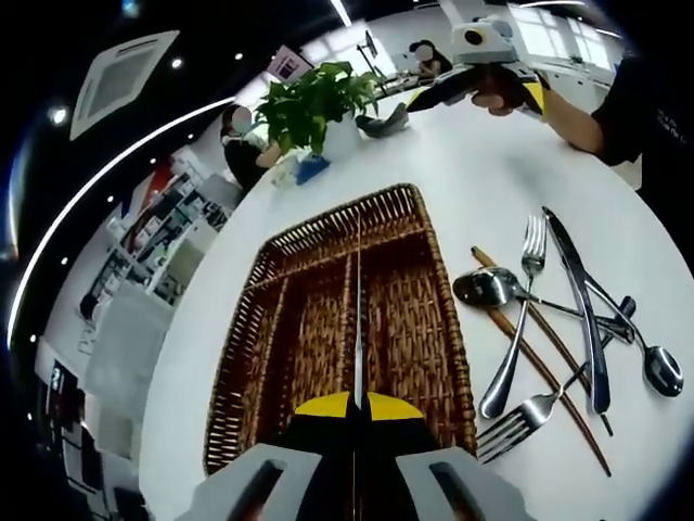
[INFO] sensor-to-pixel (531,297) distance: 15.4 cm
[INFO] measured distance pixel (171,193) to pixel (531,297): 421.6 cm
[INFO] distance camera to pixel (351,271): 21.8 cm
